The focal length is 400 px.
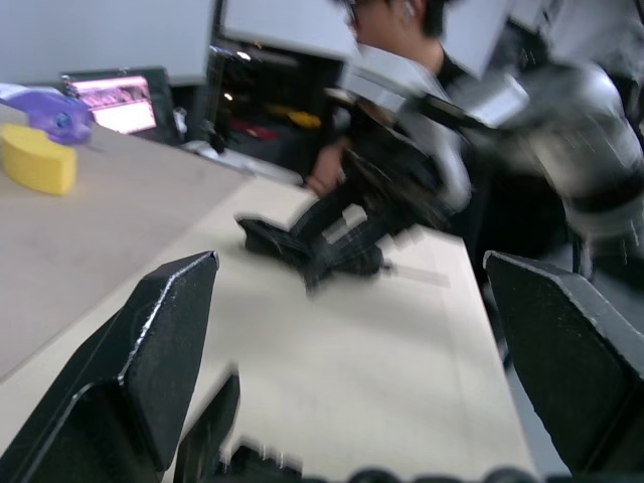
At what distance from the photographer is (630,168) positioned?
11.18 inches

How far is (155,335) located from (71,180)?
535 millimetres

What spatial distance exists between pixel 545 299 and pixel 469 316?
1.375ft

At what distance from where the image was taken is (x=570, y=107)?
273 mm

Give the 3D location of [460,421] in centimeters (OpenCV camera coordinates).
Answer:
(11.8, 15.1, 32.6)

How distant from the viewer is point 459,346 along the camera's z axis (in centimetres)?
41.2

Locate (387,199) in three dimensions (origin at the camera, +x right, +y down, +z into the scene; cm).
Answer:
(4.2, -2.5, 24.1)

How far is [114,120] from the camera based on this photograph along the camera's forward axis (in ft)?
2.731

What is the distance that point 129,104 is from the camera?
864 millimetres

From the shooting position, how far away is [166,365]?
0.070 m

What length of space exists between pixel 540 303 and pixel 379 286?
401mm

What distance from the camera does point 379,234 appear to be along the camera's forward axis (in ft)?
0.777

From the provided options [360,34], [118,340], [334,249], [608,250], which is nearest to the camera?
[118,340]

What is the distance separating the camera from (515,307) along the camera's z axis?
0.289ft

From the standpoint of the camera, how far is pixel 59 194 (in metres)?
0.491

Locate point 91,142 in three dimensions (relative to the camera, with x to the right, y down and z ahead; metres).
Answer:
(-0.397, -0.171, 0.683)

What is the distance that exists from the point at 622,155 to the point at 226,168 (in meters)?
0.593

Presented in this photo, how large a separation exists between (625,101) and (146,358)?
0.344 m

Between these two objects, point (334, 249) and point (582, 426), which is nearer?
point (582, 426)

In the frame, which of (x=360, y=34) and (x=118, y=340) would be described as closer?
(x=118, y=340)

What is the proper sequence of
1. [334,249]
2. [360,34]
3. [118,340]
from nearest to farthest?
[118,340]
[334,249]
[360,34]

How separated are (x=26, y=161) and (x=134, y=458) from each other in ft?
1.719
